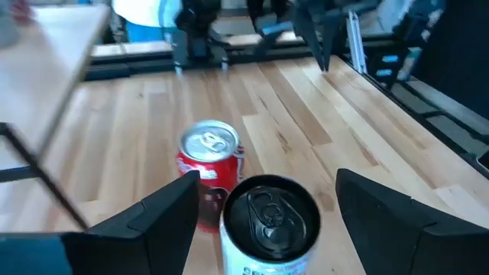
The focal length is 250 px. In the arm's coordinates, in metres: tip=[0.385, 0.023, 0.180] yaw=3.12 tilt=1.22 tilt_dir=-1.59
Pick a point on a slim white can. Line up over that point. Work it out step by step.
Slim white can: pixel (267, 228)
Going straight down, the gripper lands at: (266, 218)
Gap right in the image ~ 0.000 m
Gap up in the image ~ -0.004 m
Image right, in the arm's axes = (cos(yaw), sin(yaw)) = (cos(3.12), sin(3.12)) = (-1.000, 0.022)
Image up, in the arm's axes = (-sin(yaw), cos(yaw)) = (-0.022, -1.000)
Move = gap right * image right + gap up * image up = 0.000 * (-1.000, 0.022) + (-0.004) * (-0.022, -1.000) = (0.000, 0.004) m
Goal = tip + move = (0.385, 0.023) + (0.000, 0.004) = (0.385, 0.027) m
Length of the move = sqrt(0.000**2 + 0.004**2) = 0.004 m
Lined up before moving (within 0.02 m)? 0.004 < 0.02, so yes
